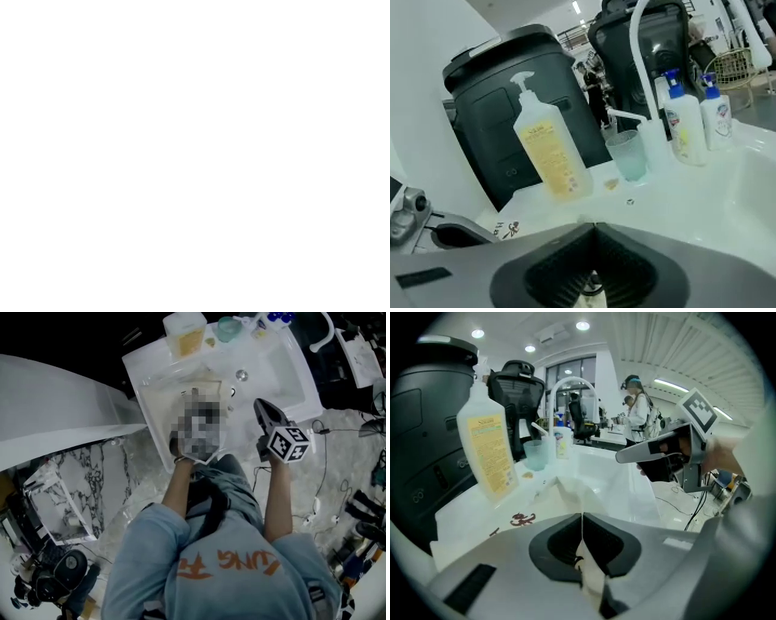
**Question:** The point at [638, 197] or the point at [503, 116], which one's closer?
(1) the point at [638, 197] (2) the point at [503, 116]
**Answer:** (1) the point at [638, 197]

**Question:** The point at [696, 83] or the point at [515, 156], which one's closer?
(1) the point at [696, 83] (2) the point at [515, 156]
**Answer:** (2) the point at [515, 156]

**Question:** The point at [614, 67] or the point at [565, 60], which one's closer?
(1) the point at [565, 60] (2) the point at [614, 67]
**Answer:** (1) the point at [565, 60]

**Question:** What's the distance from my viewpoint to the point at [480, 224]?
(1) 42.2 in (2) 21.1 in
**Answer:** (2) 21.1 in

**Question:** Based on this photo, what's the distance between the point at [503, 116] and the point at [614, 67]?
(1) 34.5 in (2) 15.6 in (3) 51.3 in (4) 23.2 in
**Answer:** (4) 23.2 in

**Question:** How far are the point at [638, 197] and the point at [696, 83] from each other?
(1) 30.9 in (2) 54.2 in
**Answer:** (1) 30.9 in

**Question:** Please give distance of the point at [565, 60] from the point at [480, 224].
(1) 48.9 in (2) 15.9 in (3) 27.9 in (4) 9.1 in
**Answer:** (3) 27.9 in

